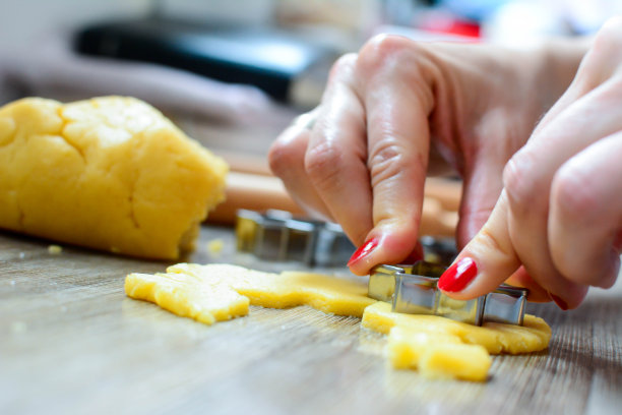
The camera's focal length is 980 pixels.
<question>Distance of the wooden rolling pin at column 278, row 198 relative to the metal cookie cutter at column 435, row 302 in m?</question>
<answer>0.197</answer>
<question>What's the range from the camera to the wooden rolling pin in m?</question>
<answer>0.493</answer>
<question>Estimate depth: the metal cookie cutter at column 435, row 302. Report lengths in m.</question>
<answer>0.307</answer>
